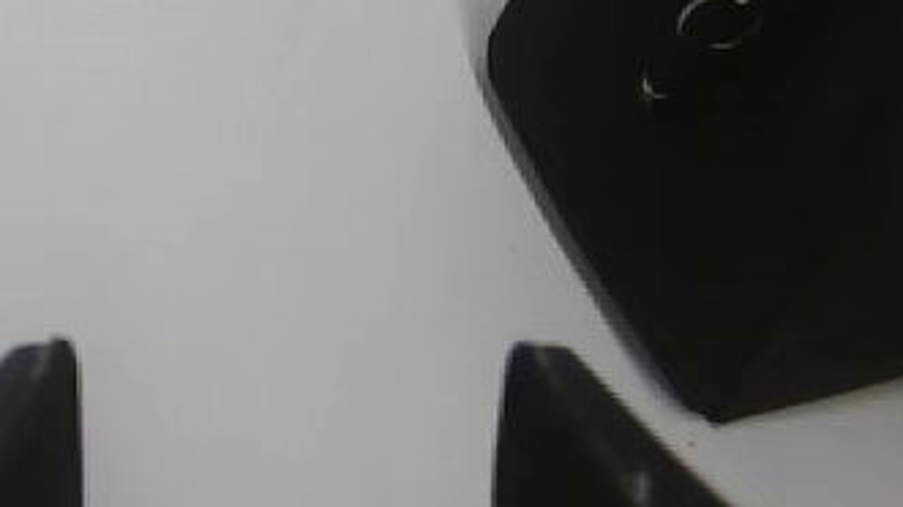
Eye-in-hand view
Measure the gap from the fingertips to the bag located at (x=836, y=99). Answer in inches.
9.2 inches
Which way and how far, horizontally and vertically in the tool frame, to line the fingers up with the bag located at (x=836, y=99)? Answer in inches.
right by 5.1 inches, down by 1.6 inches
